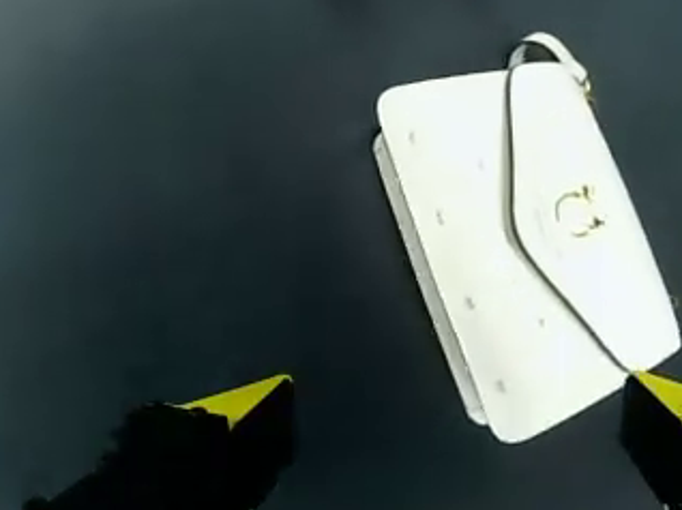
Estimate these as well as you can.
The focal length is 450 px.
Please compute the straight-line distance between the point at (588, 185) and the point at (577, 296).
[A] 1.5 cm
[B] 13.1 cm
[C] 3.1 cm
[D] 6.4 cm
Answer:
D
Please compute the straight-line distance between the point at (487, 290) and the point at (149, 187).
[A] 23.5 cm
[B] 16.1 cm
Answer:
A
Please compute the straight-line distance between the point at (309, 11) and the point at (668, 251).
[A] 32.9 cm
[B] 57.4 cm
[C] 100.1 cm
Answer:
A
